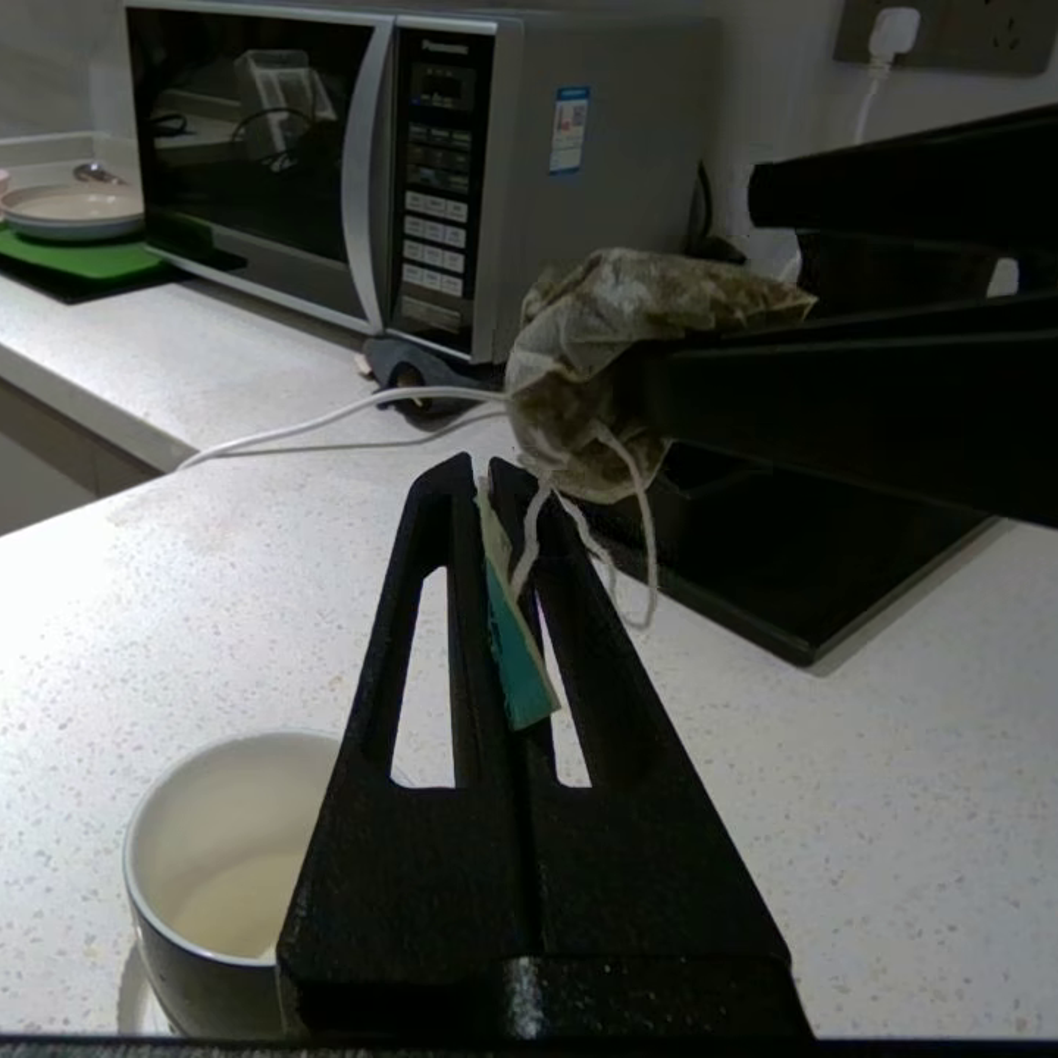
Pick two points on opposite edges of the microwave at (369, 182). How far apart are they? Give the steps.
Real size ≈ 56.8 cm
Edge pixels: (141, 180), (695, 185)
Size in pixels = √((695 - 141)² + (185 - 180)²) = 554 px
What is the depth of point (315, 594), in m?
0.568
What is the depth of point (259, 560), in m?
0.597
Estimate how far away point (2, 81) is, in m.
1.529
